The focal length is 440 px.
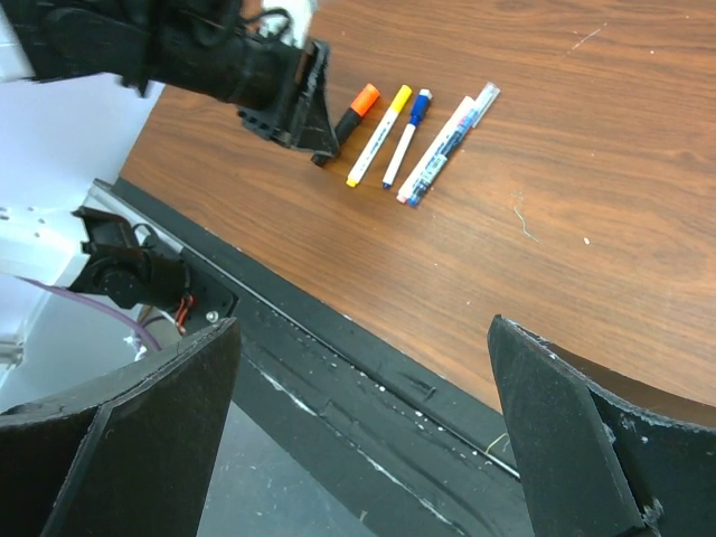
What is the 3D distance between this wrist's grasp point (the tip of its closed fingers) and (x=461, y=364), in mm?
262

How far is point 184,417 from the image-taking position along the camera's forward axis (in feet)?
0.342

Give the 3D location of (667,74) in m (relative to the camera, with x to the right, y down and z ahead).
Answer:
(0.252, -0.169, 0.365)

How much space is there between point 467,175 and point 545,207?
81mm

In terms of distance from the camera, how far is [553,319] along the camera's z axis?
0.364 metres

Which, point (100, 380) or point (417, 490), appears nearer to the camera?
point (100, 380)

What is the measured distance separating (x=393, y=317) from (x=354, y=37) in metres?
0.348

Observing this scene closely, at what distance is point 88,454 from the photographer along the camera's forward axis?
68 mm

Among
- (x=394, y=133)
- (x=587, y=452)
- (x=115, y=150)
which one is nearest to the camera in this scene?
(x=587, y=452)

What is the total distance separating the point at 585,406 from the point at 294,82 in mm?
378

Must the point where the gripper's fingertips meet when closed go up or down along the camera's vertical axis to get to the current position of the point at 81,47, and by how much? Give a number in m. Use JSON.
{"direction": "up", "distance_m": 0.166}

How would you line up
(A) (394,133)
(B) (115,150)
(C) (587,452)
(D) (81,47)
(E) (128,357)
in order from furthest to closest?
(B) (115,150), (E) (128,357), (A) (394,133), (D) (81,47), (C) (587,452)

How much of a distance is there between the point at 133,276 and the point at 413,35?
1.330ft

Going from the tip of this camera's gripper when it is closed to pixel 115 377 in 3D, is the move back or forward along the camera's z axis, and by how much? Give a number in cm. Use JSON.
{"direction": "back", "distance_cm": 5.8}

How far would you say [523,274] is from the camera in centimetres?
38.3

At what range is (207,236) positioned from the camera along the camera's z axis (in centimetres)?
57.1

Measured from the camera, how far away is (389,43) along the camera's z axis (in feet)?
1.658

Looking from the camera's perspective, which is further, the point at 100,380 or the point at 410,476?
the point at 410,476

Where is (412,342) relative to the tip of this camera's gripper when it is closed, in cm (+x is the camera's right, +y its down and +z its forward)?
(4.4, 4.6, 26.6)

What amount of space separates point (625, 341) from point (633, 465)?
311mm

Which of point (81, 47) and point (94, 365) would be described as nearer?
point (81, 47)

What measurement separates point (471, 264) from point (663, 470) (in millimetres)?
349

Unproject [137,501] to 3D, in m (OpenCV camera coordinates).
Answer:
(-0.044, 0.043, 0.083)

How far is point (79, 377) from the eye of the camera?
61.5 centimetres

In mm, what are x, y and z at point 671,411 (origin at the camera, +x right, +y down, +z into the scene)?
(52, 23, 75)

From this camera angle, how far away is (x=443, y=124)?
451 millimetres

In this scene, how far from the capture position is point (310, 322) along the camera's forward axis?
0.471 m
